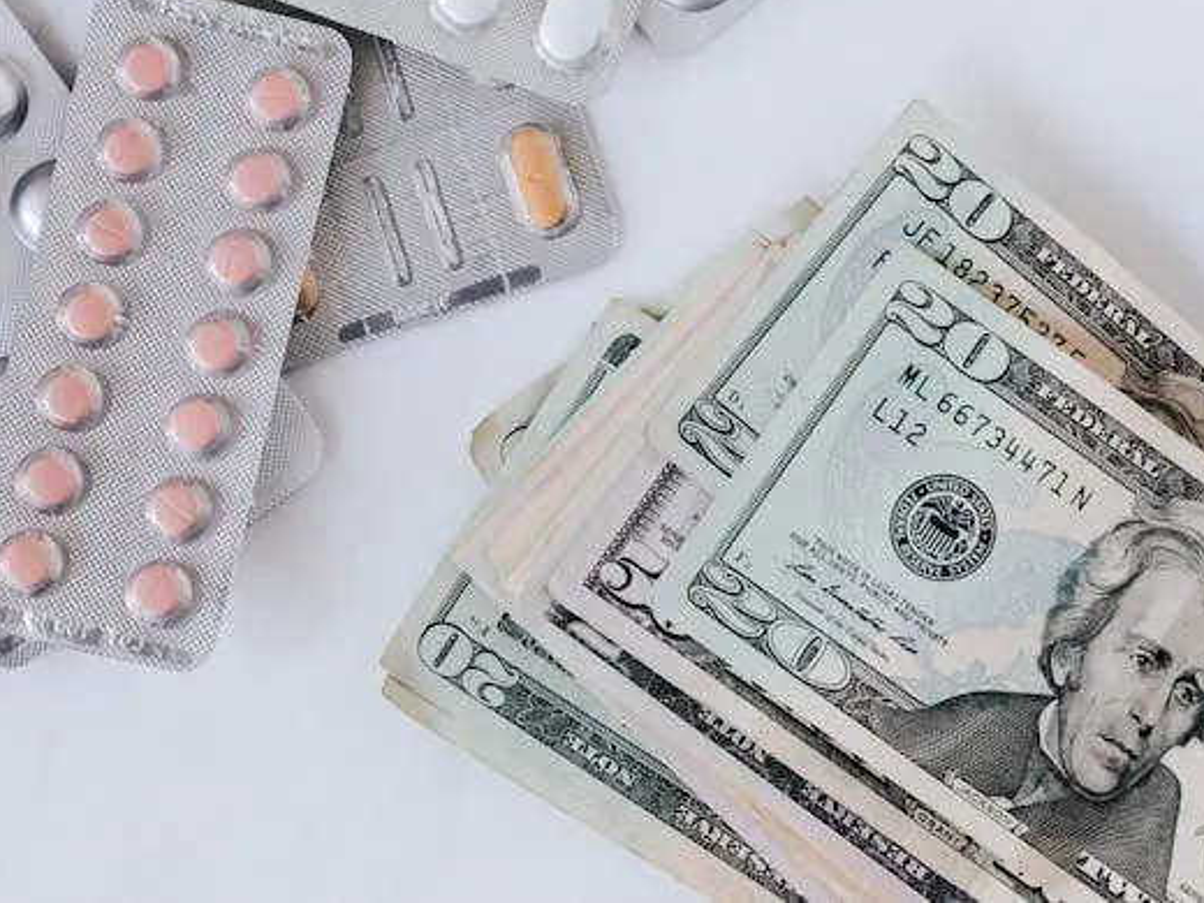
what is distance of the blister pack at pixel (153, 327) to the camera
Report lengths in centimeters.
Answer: 48.0 cm
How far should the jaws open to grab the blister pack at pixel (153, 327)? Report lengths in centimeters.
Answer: 4.1 cm
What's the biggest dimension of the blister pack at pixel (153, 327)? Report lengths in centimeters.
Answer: 10.5 cm
